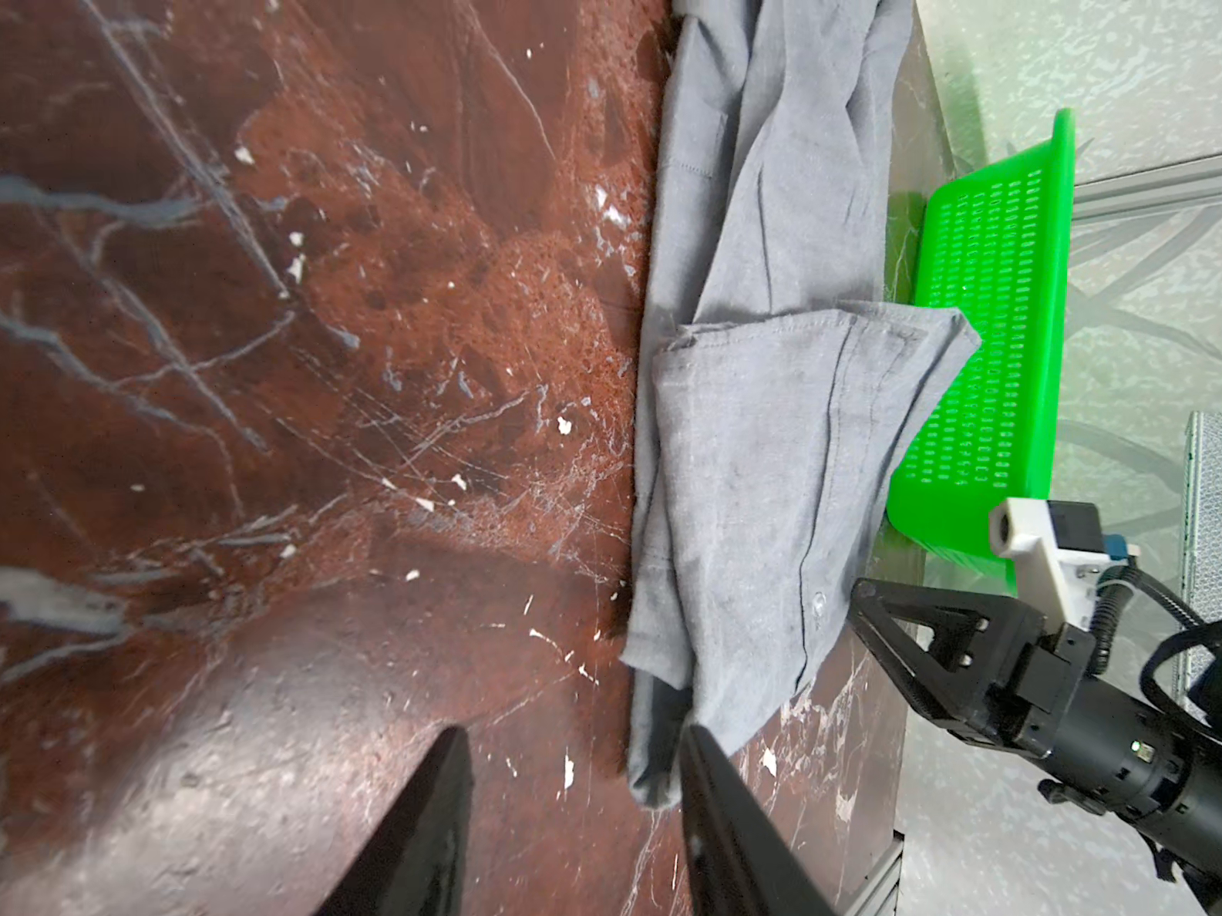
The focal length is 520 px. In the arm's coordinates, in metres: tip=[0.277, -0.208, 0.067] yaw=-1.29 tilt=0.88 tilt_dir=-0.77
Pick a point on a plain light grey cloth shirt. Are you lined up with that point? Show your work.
Plain light grey cloth shirt: pixel (792, 380)
Where the gripper would land if it went straight down: (405, 660)
Gap right in the picture ≈ 0.164 m
Gap up in the picture ≈ 0.074 m
Picture right, in the arm's axes = (cos(yaw), sin(yaw)) = (cos(-1.29), sin(-1.29)) = (0.277, -0.961)
Picture up, in the arm's axes = (-sin(yaw), cos(yaw)) = (0.961, 0.277)
Move = gap right × picture right + gap up × picture up = 0.164 × (0.277, -0.961) + 0.074 × (0.961, 0.277) = (0.117, -0.137) m
Goal = tip + move = (0.277, -0.208) + (0.117, -0.137) = (0.394, -0.345) m
Distance to move = √(0.117² + (-0.137)²) = 0.180 m
Lined up (within 0.02 m)? 0.180 ≥ 0.02, so no
